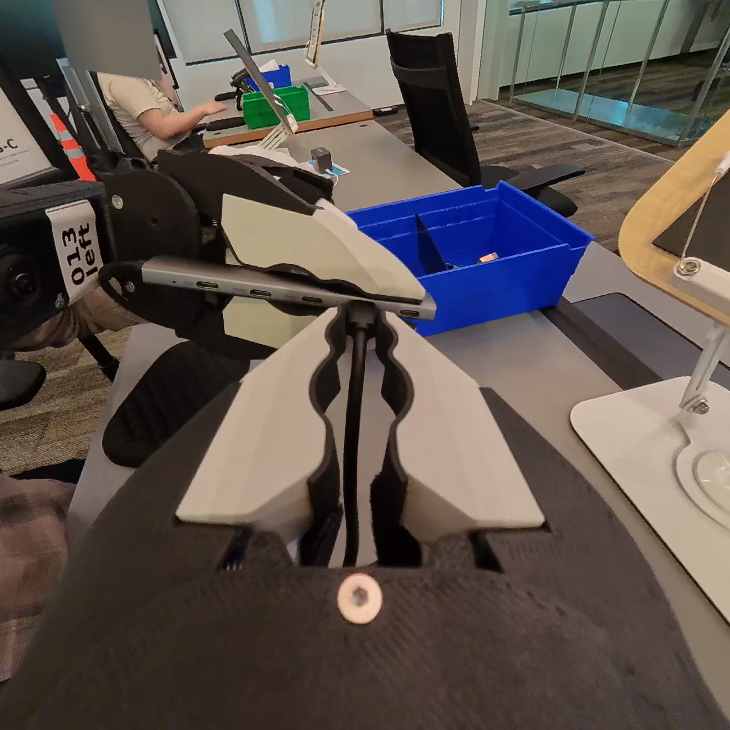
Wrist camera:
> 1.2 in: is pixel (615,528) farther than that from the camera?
yep
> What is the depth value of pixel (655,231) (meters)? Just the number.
0.273
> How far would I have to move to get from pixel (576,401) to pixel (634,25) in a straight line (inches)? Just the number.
233.4
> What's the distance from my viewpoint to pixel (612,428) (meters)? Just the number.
0.358
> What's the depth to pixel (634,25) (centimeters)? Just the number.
393.8
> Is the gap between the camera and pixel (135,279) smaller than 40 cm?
yep
